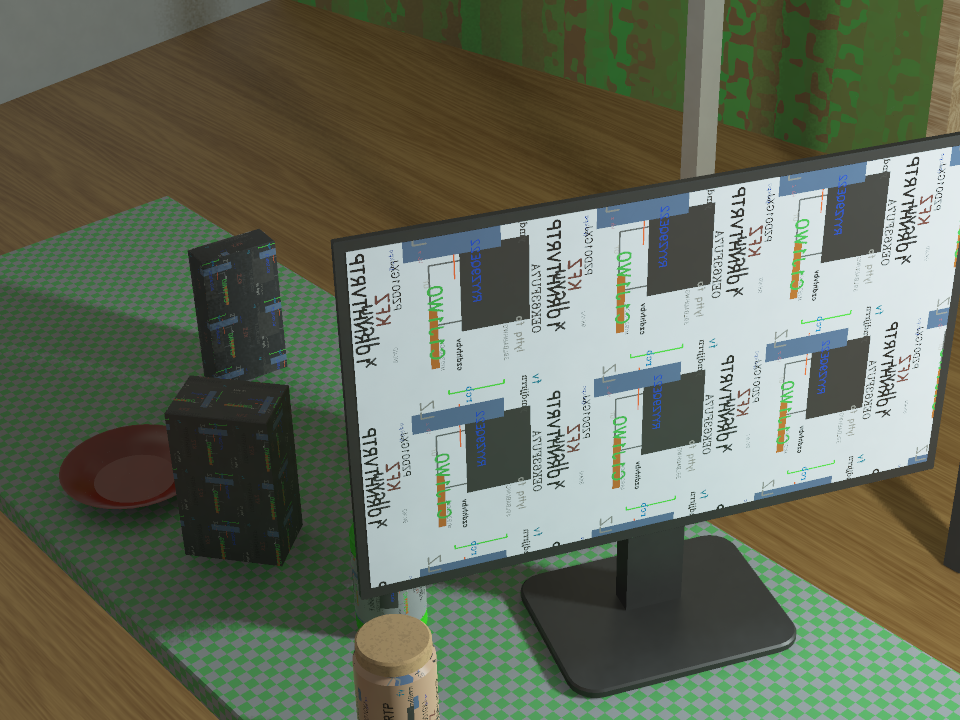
The camera sees the plate @ 120,468 at a depth of 1.7 m.
The jar @ 395,670 appears at a camera distance of 1.3 m.
From the plate @ 120,468 to the monitor @ 645,390 it is 0.6 m.
